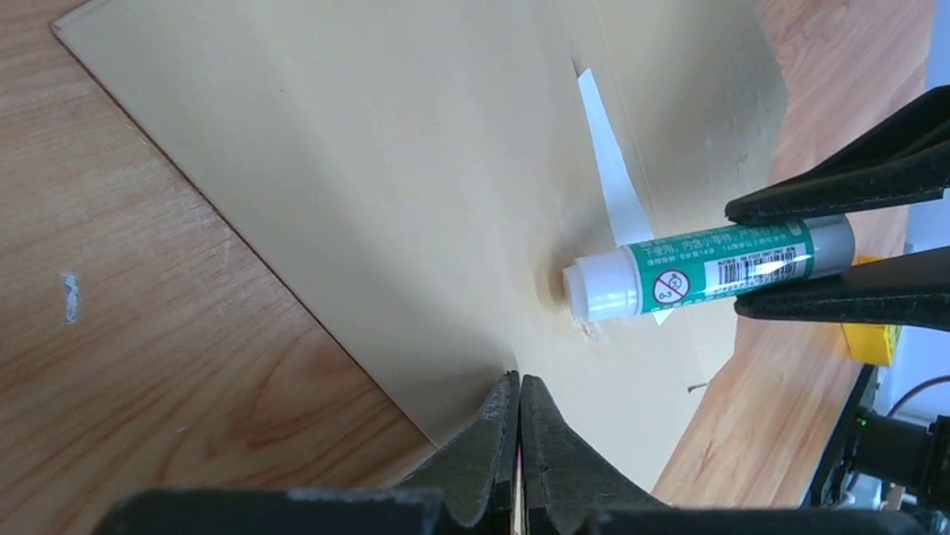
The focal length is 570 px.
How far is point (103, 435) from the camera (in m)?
0.08
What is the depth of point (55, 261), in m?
0.08
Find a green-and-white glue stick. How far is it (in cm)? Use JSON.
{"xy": [679, 270], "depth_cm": 14.6}
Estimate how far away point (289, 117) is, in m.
0.10
